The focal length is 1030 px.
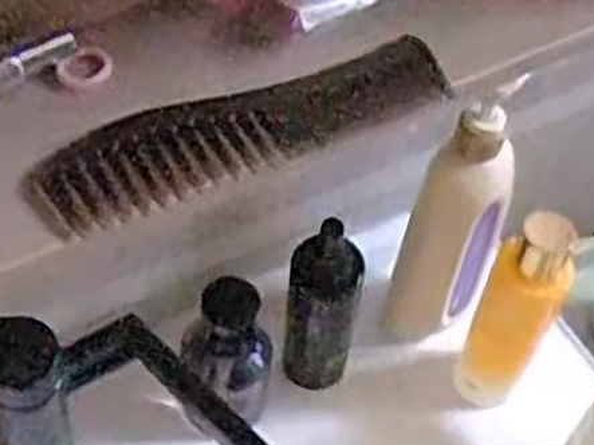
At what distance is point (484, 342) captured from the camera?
69.4 cm

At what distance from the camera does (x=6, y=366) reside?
0.551 metres

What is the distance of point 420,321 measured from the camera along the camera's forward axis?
784mm

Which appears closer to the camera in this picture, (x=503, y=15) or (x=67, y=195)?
(x=67, y=195)

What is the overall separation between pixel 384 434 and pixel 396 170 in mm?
198

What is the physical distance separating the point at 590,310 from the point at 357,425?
14.37 inches

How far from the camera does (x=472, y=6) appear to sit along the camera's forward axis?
53.5 centimetres

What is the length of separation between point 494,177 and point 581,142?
318 millimetres

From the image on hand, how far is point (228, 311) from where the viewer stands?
2.143ft

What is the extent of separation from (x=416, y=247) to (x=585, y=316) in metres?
0.336

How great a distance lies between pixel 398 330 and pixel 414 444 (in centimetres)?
9.7

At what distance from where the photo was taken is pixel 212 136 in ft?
1.477

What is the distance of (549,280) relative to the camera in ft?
2.155

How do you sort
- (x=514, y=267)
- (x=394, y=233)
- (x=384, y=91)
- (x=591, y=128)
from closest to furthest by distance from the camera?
(x=384, y=91) < (x=514, y=267) < (x=394, y=233) < (x=591, y=128)

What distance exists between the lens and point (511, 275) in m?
0.653

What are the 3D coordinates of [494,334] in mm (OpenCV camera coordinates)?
(129, 73, 680)

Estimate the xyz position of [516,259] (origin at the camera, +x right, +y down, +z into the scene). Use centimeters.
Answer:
(13.8, 2.3, 65.1)

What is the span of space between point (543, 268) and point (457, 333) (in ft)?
0.490

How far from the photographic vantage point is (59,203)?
0.428 meters

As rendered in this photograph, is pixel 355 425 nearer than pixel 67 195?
No

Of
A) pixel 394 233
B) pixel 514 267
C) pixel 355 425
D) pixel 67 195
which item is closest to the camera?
pixel 67 195

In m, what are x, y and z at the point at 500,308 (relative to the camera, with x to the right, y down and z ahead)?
(0.130, 0.055, 0.662)

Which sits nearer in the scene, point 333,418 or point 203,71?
point 203,71
